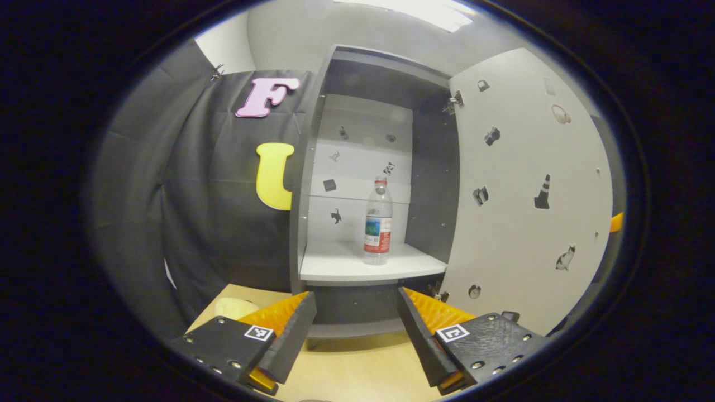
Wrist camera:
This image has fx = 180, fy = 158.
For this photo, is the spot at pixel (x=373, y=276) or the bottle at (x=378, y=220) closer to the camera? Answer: Closer: the spot at pixel (x=373, y=276)
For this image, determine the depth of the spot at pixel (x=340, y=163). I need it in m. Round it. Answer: The camera is 0.60 metres from the spot at pixel (x=340, y=163).
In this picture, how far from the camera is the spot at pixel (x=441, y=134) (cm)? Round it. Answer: The spot at pixel (x=441, y=134) sits about 46 centimetres away.
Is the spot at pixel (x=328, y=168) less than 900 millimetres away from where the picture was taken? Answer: Yep
